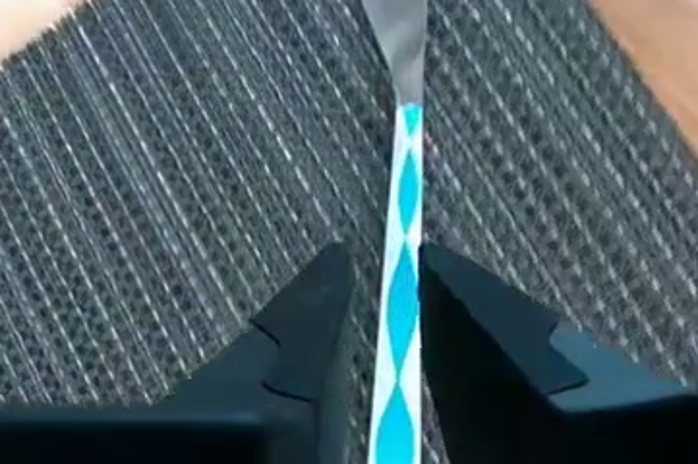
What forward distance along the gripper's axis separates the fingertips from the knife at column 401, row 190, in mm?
62
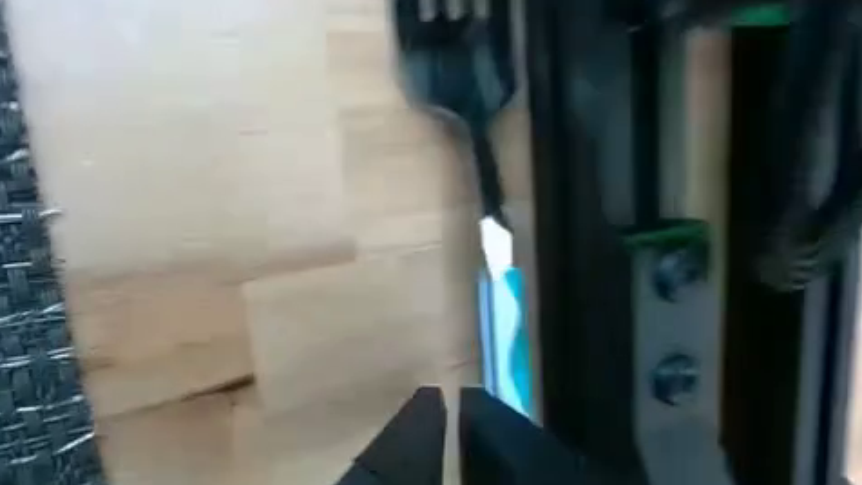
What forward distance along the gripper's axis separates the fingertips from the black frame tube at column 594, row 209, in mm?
5
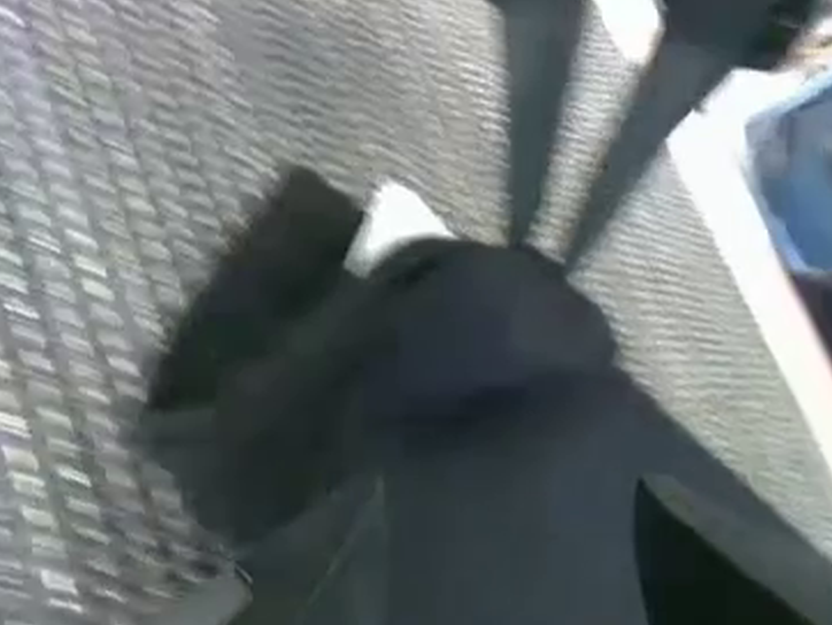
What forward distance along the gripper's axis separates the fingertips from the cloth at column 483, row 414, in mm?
71
